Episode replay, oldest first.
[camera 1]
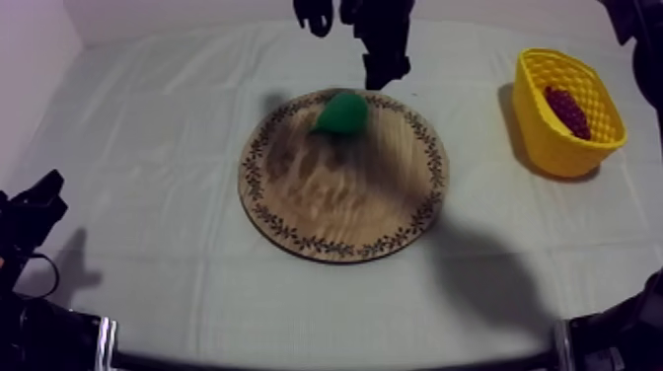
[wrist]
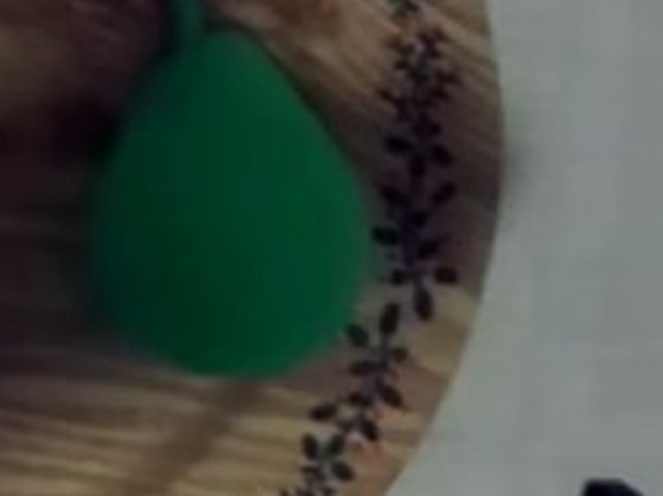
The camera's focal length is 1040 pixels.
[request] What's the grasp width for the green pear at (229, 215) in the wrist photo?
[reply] approx. 6.0 cm
